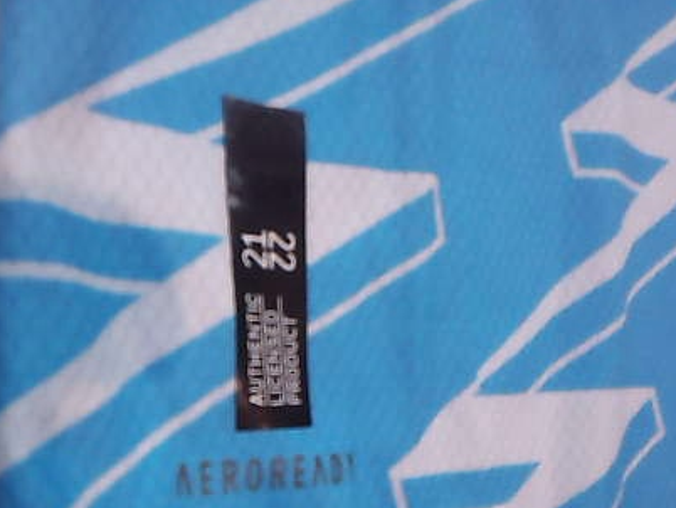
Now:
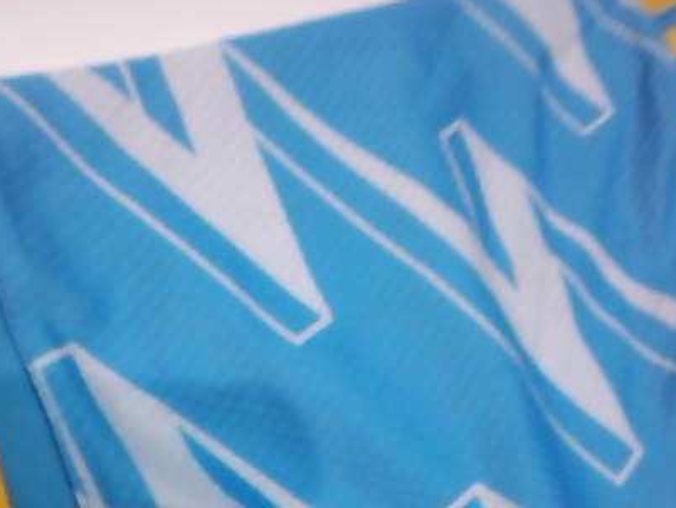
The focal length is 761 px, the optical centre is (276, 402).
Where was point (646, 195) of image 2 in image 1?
out of view
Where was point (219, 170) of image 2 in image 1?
out of view
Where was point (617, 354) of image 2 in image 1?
out of view
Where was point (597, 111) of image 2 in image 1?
out of view
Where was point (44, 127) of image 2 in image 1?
out of view
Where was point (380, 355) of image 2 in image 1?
out of view
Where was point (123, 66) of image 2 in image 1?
out of view
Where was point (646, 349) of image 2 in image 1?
out of view
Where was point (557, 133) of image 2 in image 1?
out of view
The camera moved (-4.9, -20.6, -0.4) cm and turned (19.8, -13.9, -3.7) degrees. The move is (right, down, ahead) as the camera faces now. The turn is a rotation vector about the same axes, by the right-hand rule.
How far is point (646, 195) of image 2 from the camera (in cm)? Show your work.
Same point in image 1: out of view, so can't triangulate
Depth by eye ~ 22.1 cm
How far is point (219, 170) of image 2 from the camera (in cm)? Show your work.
Same point in image 1: out of view, so can't triangulate
Depth by eye ~ 17.7 cm
